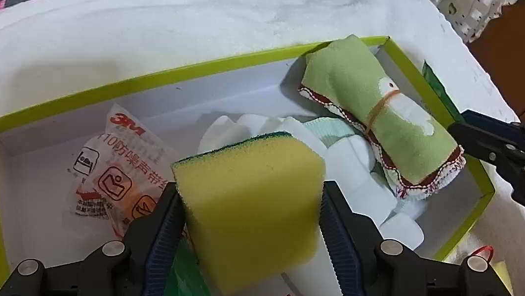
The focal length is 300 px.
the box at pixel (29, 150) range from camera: 13.3 centimetres
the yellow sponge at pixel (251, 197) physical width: 4.9 centimetres
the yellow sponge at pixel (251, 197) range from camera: 9.6 centimetres
